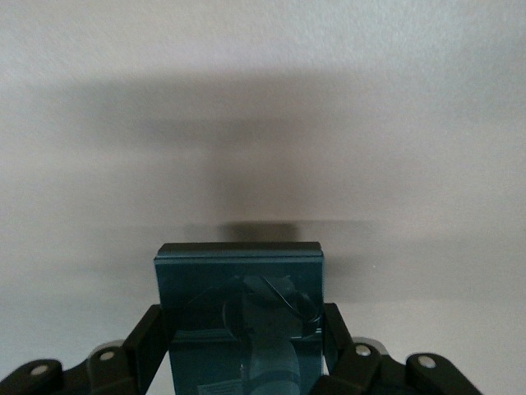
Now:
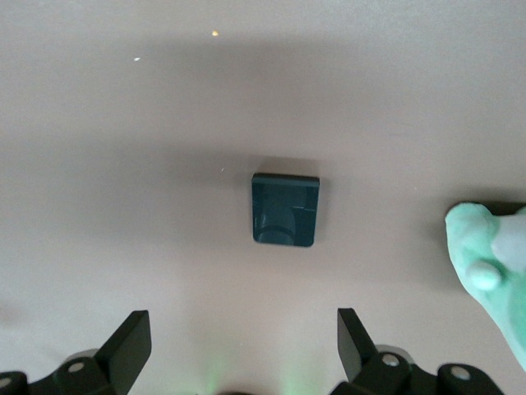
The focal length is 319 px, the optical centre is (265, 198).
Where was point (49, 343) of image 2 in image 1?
out of view
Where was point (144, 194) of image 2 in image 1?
[44, 308]
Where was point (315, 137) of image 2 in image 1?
[382, 159]
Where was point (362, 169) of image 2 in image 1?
[487, 215]
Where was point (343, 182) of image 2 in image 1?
[445, 244]
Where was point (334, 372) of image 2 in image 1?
out of view
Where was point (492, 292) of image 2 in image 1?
out of view
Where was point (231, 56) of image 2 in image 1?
out of view
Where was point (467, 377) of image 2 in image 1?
on the gripper
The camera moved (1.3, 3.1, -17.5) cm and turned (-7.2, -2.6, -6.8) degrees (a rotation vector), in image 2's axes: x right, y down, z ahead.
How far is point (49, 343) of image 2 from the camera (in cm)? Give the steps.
Same point in image 1: out of view, so can't triangulate
Estimated depth: about 57.9 cm
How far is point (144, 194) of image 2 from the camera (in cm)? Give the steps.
Same point in image 1: (44, 308)
Lens distortion: small
Corrected for the turn = (44, 308) rotated by (7.2, 2.6, 6.8) degrees = (62, 238)
Parallax in x = 62 - 144 = -82 px
Pixels from centre = 62 - 265 = -203 px
Depth = (focal length * move right - pixels from centre * move ahead) / parallax = (319 * 1.3 - (-203) * (-17.5)) / (-82) = (414.7 - 3552.5) / (-82) = -3137.8 / (-82) = 38.3 cm
